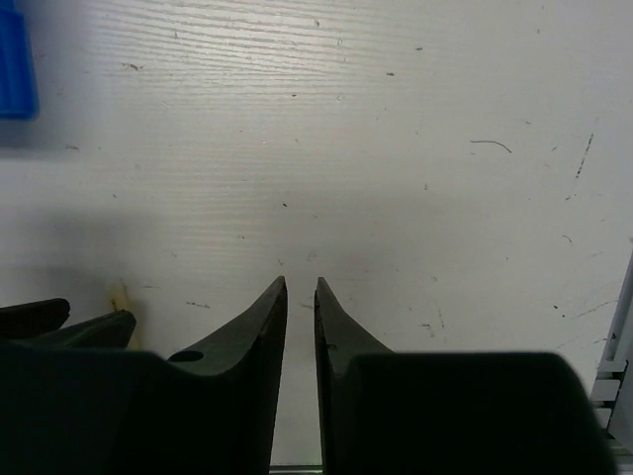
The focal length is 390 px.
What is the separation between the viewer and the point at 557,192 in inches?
10.26

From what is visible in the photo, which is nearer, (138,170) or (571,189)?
(138,170)

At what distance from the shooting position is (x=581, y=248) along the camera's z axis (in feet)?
0.899

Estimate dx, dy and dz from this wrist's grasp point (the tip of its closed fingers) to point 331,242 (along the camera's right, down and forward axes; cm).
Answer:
(1.6, -1.7, 11.1)

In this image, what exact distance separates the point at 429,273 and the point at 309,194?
10.2 cm

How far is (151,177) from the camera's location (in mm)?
240

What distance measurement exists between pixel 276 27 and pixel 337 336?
7.75 inches

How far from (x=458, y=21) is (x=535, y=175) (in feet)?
0.362

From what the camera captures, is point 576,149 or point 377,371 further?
point 576,149

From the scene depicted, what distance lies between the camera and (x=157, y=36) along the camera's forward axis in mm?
218

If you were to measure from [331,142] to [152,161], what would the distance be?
111mm

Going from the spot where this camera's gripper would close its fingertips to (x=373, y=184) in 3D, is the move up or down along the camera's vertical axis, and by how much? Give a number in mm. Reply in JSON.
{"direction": "up", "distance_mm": 55}

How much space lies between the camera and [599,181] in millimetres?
260

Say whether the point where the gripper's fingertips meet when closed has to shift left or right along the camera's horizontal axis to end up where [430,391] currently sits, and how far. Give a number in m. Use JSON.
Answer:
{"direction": "right", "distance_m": 0.016}

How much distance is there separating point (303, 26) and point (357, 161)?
0.084 metres

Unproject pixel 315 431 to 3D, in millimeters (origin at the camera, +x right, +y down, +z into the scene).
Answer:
(-1, 150, 306)

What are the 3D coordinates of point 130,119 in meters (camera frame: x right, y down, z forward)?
(-0.112, -0.074, 0.230)

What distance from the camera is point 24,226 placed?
0.244 meters

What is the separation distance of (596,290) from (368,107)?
0.218 m

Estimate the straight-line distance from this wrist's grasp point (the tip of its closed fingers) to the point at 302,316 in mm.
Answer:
130

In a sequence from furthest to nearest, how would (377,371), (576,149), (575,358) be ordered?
1. (575,358)
2. (576,149)
3. (377,371)

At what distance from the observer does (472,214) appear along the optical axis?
0.857ft

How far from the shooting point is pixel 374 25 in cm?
22.3

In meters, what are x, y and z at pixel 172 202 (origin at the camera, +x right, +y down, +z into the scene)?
(-0.092, -0.026, 0.246)

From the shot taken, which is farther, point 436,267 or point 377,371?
point 436,267

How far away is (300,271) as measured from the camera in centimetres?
26.5

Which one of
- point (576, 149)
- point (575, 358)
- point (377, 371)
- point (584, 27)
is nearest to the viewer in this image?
point (377, 371)
